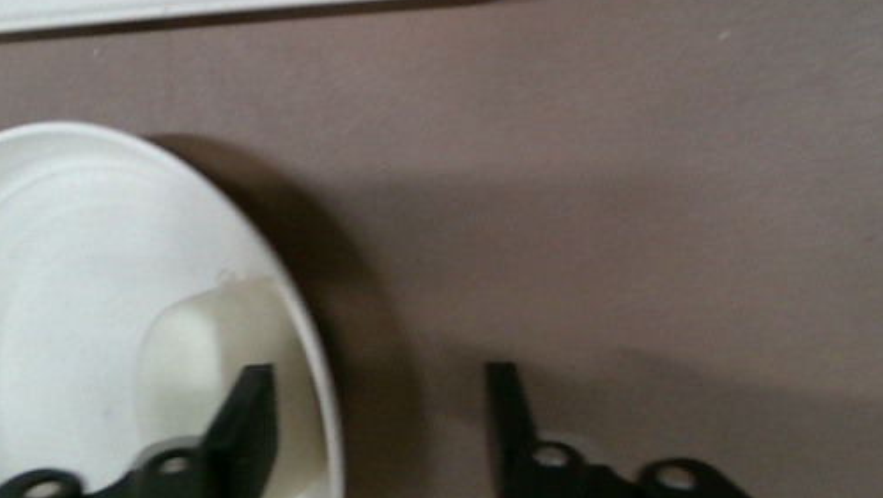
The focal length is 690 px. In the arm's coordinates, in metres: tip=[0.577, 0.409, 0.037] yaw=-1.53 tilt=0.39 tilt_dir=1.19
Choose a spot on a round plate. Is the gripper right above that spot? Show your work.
Round plate: pixel (20, 279)
Going straight down, the gripper lands at: (429, 358)
Gap right in the image ~ -0.158 m
Gap up in the image ~ 0.016 m
Image right, in the arm's axes = (cos(yaw), sin(yaw)) = (cos(-1.53), sin(-1.53)) = (0.041, -0.999)
Image up, in the arm's axes = (-sin(yaw), cos(yaw)) = (0.999, 0.041)
Move = gap right * image right + gap up * image up = -0.158 * (0.041, -0.999) + 0.016 * (0.999, 0.041) = (0.010, 0.158) m
Goal = tip + move = (0.577, 0.409) + (0.010, 0.158) = (0.587, 0.567) m
Distance to move = sqrt(0.010**2 + 0.158**2) = 0.158 m
Lined up (within 0.02 m)? 0.158 >= 0.02, so no
